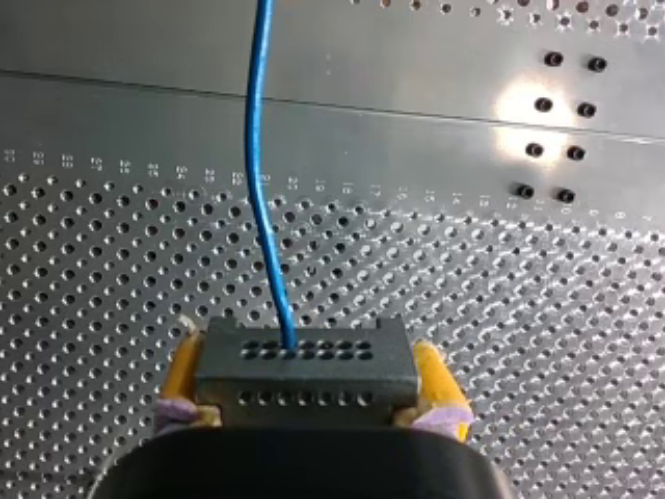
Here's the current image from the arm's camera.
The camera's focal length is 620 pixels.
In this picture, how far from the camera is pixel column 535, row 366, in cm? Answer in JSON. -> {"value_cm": 50.3}
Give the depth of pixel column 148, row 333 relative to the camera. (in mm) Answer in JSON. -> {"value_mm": 478}
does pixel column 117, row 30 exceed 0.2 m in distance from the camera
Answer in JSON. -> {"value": true}
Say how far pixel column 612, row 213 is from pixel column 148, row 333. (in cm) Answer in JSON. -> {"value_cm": 35.8}
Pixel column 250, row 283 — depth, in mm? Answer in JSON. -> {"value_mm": 469}
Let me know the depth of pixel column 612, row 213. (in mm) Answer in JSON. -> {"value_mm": 470}
